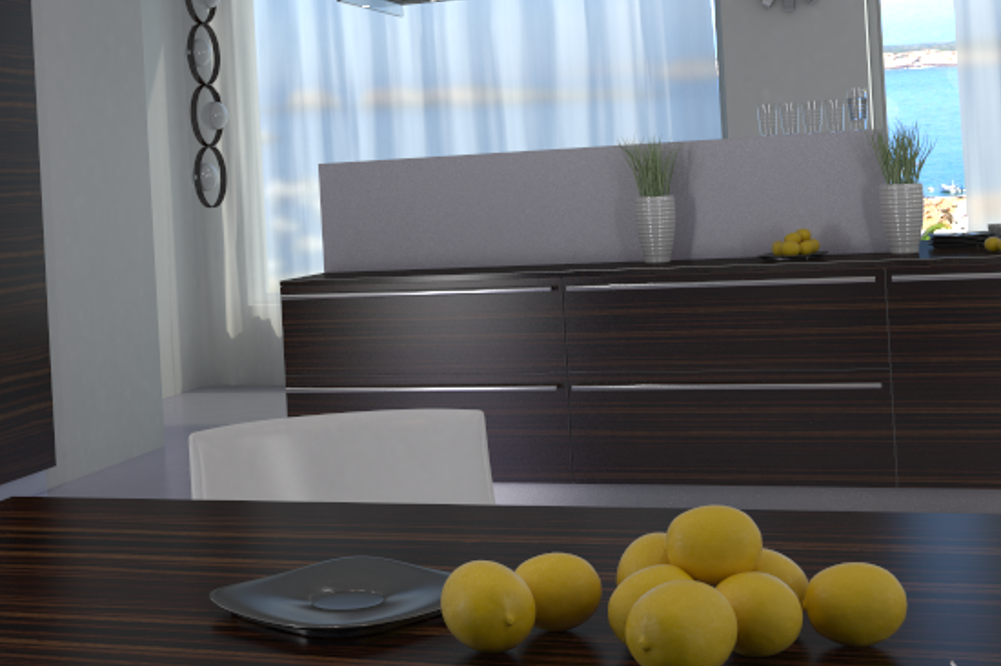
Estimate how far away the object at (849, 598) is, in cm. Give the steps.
Edge pixels: (803, 604), (907, 604)
Actual size ≈ 8.7 cm
Apparent size = 907 − 803 = 104 px
Focal length ≈ 1610 px
Depth = focal length × actual size / apparent size = 1610 × 8.7 / 104 = 134.7 cm
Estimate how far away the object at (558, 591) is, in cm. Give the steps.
Edge pixels: (548, 552), (578, 625)
Actual size ≈ 7.1 cm
Apparent size = √((578 − 548)² + (625 − 552)²) = 79 px
Depth = focal length × actual size / apparent size = 1610 × 7.1 / 79 = 144.7 cm
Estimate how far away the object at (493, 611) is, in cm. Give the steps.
Edge pixels: (441, 606), (535, 606)
Actual size ≈ 8.1 cm
Apparent size = 535 − 441 = 94 px
Depth = focal length × actual size / apparent size = 1610 × 8.1 / 94 = 138.7 cm
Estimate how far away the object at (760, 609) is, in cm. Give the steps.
Edge pixels: (719, 583), (797, 637)
Actual size ≈ 7.9 cm
Apparent size = √((797 − 719)² + (637 − 583)²) = 95 px
Depth = focal length × actual size / apparent size = 1610 × 7.9 / 95 = 133.9 cm
